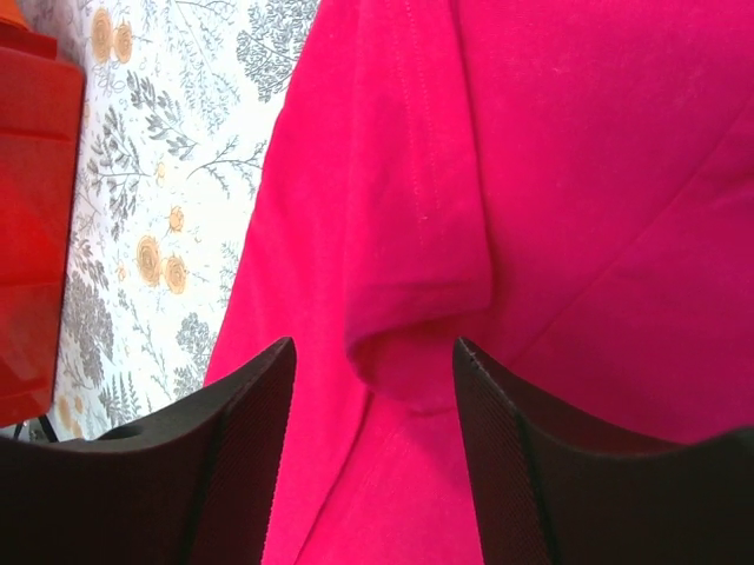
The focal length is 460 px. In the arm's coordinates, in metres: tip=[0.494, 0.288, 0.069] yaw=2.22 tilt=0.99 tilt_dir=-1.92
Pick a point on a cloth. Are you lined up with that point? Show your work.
Cloth: at (516, 175)
Where the gripper would land, going straight down: (430, 331)
Error right in the image ≈ 0.031 m
Error up in the image ≈ 0.056 m
Image right, in the arm's axes = (cos(yaw), sin(yaw)) = (cos(2.22), sin(2.22)) = (-0.605, 0.797)
Image up, in the arm's axes = (-sin(yaw), cos(yaw)) = (-0.797, -0.605)
Move = error right * image right + error up * image up = 0.031 * (-0.605, 0.797) + 0.056 * (-0.797, -0.605) = (-0.063, -0.009) m
New position = tip + move = (0.494, 0.288) + (-0.063, -0.009) = (0.431, 0.279) m
Distance to move = sqrt((-0.063)^2 + (-0.009)^2) = 0.064 m
Lined up (within 0.02 m)? 0.064 >= 0.02, so no
